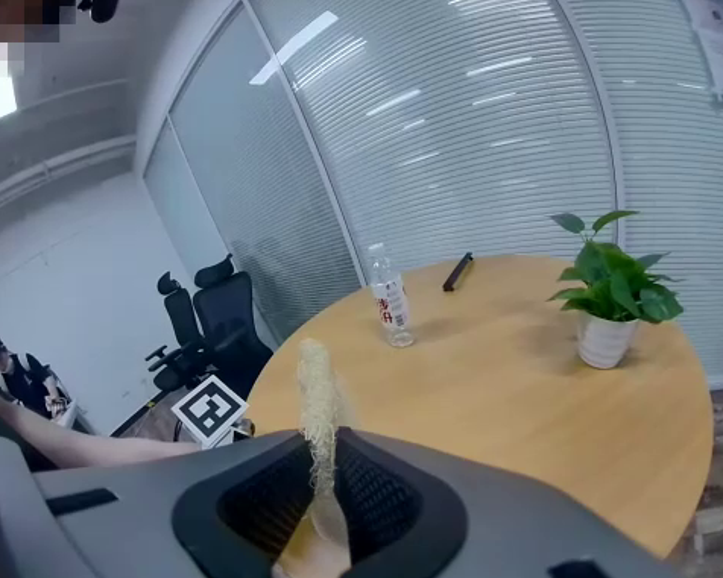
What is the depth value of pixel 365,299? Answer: 0.821 meters.
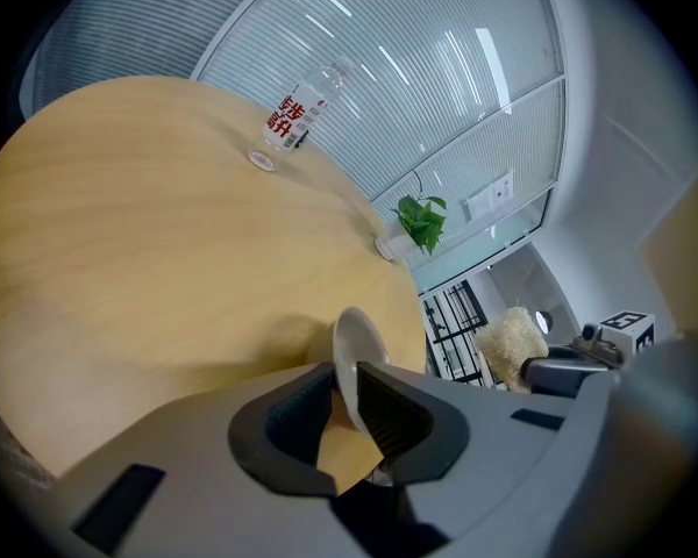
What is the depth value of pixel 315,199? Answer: 0.352 meters.
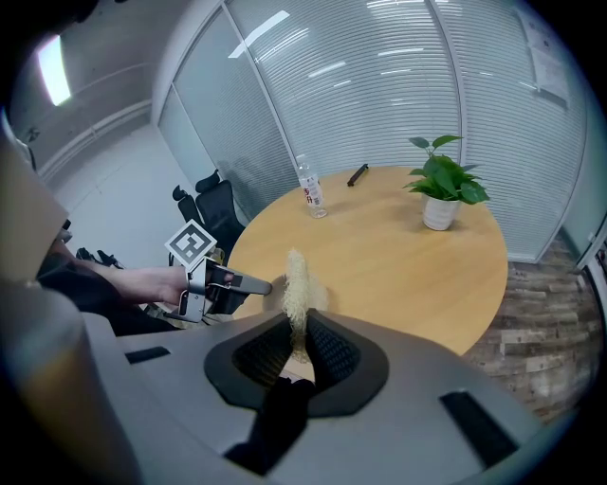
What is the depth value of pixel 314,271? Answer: 0.350 meters.
